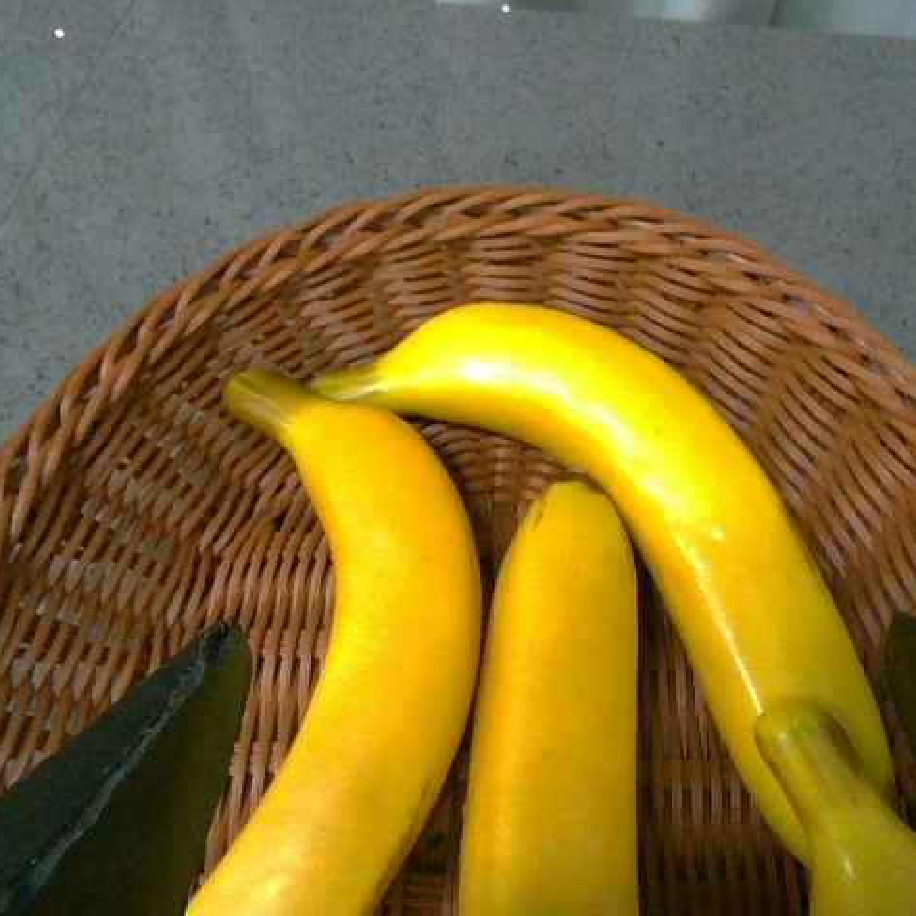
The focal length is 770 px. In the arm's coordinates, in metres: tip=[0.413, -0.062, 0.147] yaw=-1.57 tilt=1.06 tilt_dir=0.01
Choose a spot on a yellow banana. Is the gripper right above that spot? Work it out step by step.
Yellow banana: pixel (550, 811)
Going straight down, the gripper lands at: (519, 751)
Offset right in the image ≈ 0.007 m
Offset up in the image ≈ -0.012 m
Image right, in the arm's axes = (cos(yaw), sin(yaw)) = (cos(-1.57), sin(-1.57)) = (0.001, -1.000)
Image up, in the arm's axes = (-sin(yaw), cos(yaw)) = (1.000, 0.001)
Move = offset right * image right + offset up * image up = 0.007 * (0.001, -1.000) + (-0.012) * (1.000, 0.001) = (-0.012, -0.007) m
Goal = tip + move = (0.413, -0.062) + (-0.012, -0.007) = (0.401, -0.069) m
Distance to move = sqrt((-0.012)^2 + (-0.007)^2) = 0.014 m
Lined up (within 0.02 m)? 0.014 < 0.02, so yes
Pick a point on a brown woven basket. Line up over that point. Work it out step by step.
Brown woven basket: pixel (131, 521)
Going straight down, the gripper lands at: (519, 751)
Offset right in the image ≈ -0.105 m
Offset up in the image ≈ 0.060 m
Image right, in the arm's axes = (cos(yaw), sin(yaw)) = (cos(-1.57), sin(-1.57)) = (0.001, -1.000)
Image up, in the arm's axes = (-sin(yaw), cos(yaw)) = (1.000, 0.001)
Move = offset right * image right + offset up * image up = -0.105 * (0.001, -1.000) + 0.060 * (1.000, 0.001) = (0.060, 0.105) m
Goal = tip + move = (0.413, -0.062) + (0.060, 0.105) = (0.473, 0.043) m
Distance to move = sqrt(0.060^2 + 0.105^2) = 0.121 m
Lined up before moving (within 0.02 m)? 0.121 >= 0.02, so no
